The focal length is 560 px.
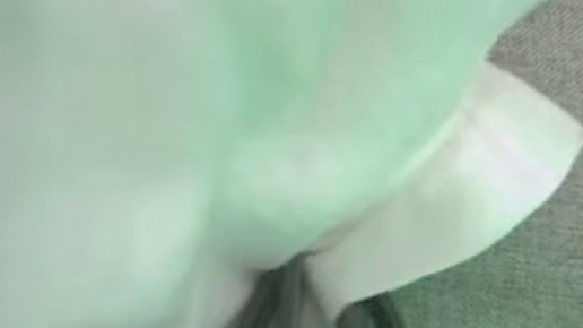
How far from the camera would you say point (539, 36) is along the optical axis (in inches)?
4.30

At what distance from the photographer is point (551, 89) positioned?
107 millimetres

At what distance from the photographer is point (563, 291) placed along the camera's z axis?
9.8 centimetres

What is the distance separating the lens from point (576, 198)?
0.101 m

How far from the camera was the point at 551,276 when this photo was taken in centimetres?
9.8

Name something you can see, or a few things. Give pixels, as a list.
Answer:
- garment [102,49]
